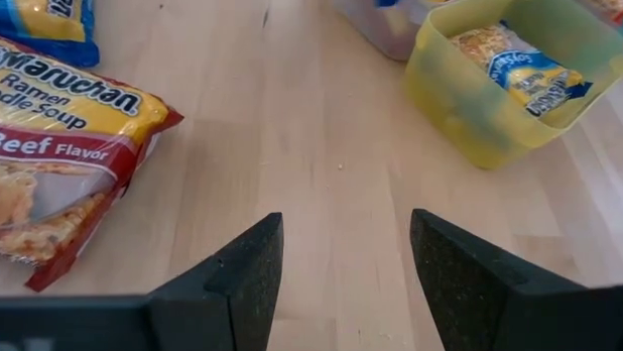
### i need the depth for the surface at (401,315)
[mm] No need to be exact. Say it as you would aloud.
one hundred ninety-eight millimetres

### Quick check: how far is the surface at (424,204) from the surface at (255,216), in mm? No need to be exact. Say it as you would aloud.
one hundred twenty-four millimetres

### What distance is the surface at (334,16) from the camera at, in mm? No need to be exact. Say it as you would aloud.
three hundred twenty-eight millimetres

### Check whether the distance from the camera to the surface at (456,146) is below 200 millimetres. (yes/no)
no

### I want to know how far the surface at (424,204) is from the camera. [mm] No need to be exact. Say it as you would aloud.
two hundred forty-one millimetres

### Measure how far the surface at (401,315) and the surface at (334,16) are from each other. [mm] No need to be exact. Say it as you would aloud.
two hundred seventy-nine millimetres

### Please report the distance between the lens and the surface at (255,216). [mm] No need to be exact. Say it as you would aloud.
two hundred eight millimetres

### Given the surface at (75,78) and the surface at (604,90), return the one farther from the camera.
the surface at (604,90)

